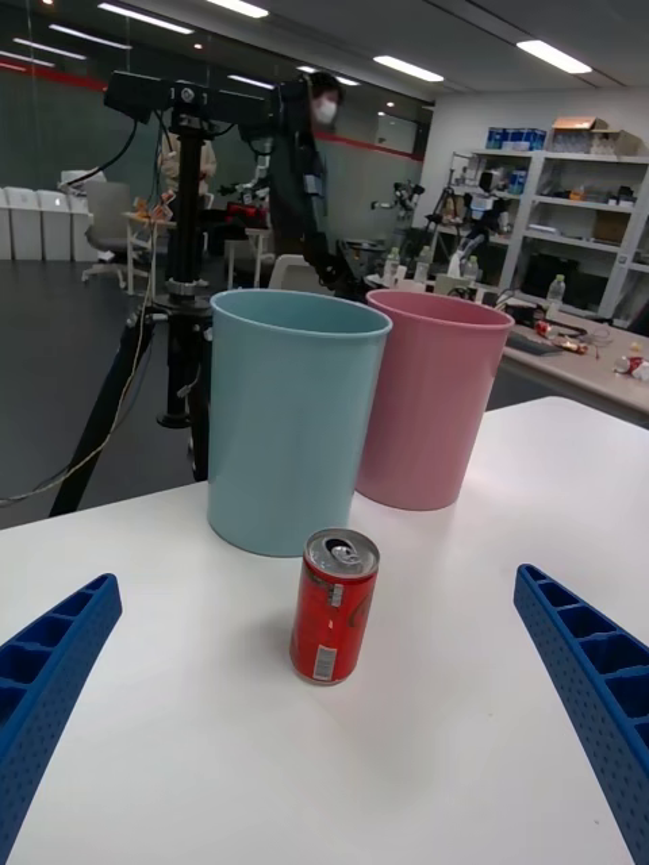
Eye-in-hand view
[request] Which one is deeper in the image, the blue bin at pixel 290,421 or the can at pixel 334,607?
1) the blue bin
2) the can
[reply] 1) the blue bin
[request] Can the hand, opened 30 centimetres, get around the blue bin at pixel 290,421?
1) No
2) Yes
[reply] 2) Yes
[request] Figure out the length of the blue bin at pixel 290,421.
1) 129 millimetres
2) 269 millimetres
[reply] 2) 269 millimetres
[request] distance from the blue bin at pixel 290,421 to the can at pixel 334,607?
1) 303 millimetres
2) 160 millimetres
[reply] 2) 160 millimetres
